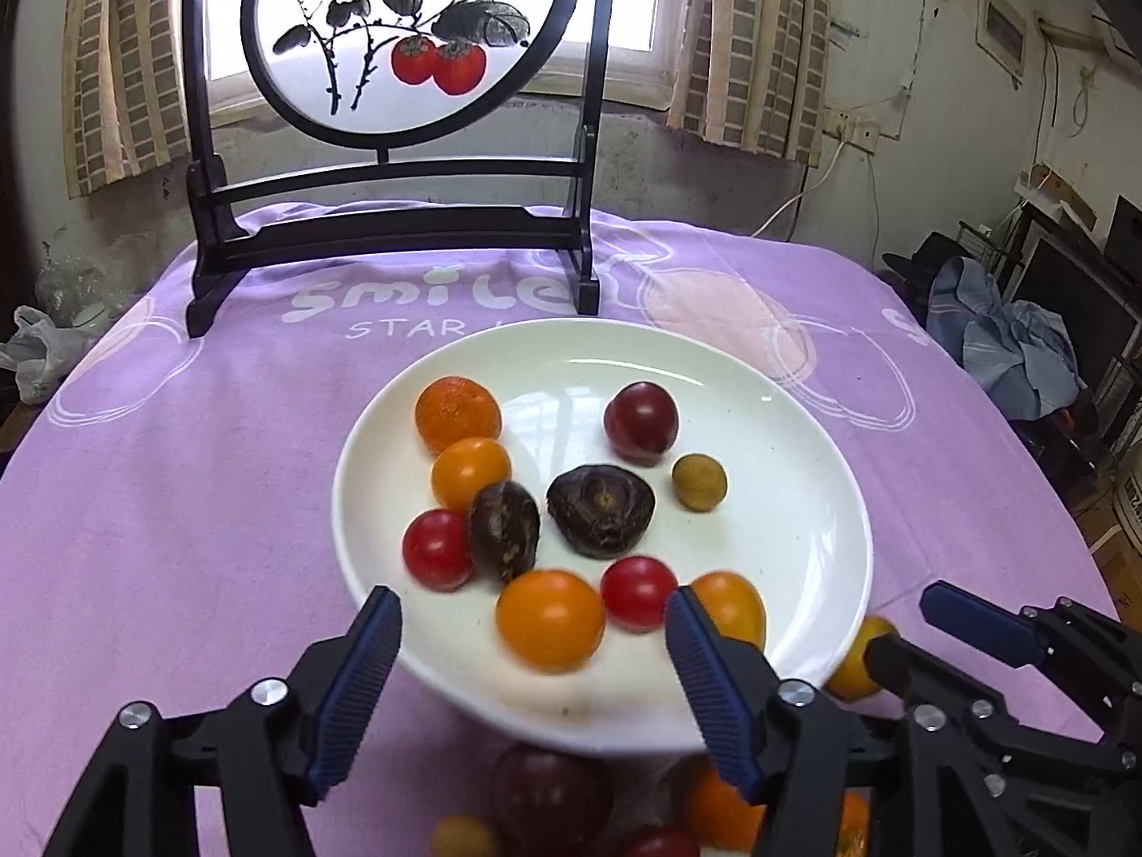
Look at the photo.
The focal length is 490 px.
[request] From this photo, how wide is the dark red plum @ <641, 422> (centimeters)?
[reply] 4.0 centimeters
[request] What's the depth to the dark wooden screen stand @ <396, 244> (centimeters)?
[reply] 38.7 centimeters
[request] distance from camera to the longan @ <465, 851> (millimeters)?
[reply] 119 millimeters
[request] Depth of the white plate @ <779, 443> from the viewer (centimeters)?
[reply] 25.9 centimeters
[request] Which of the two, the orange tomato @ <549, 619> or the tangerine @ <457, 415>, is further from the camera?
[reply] the tangerine
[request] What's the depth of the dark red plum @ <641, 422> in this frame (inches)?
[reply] 9.3 inches
